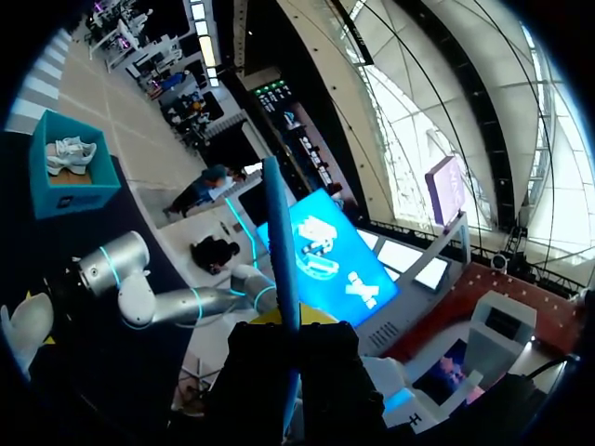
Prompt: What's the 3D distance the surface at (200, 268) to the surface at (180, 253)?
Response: 45.2cm

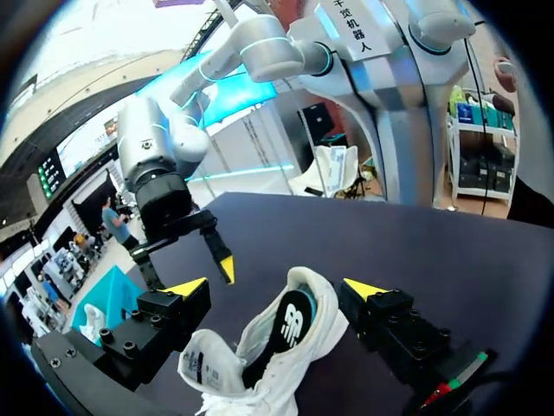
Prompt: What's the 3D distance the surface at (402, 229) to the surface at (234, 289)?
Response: 39.3cm

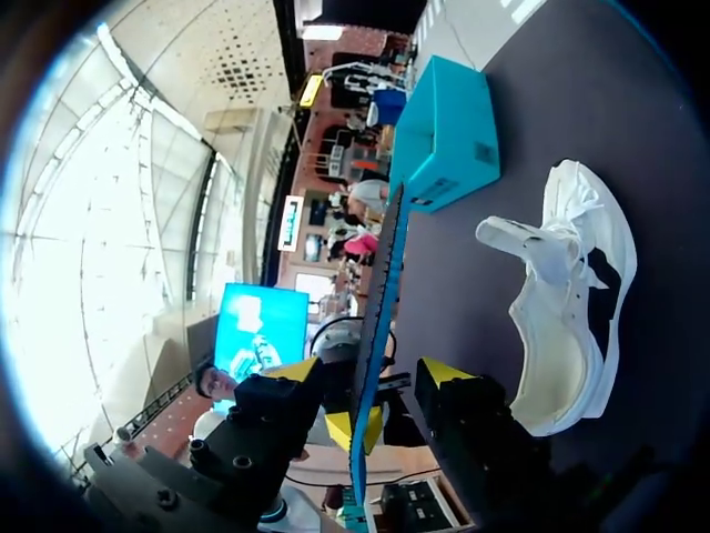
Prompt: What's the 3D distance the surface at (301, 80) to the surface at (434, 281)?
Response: 719.7cm

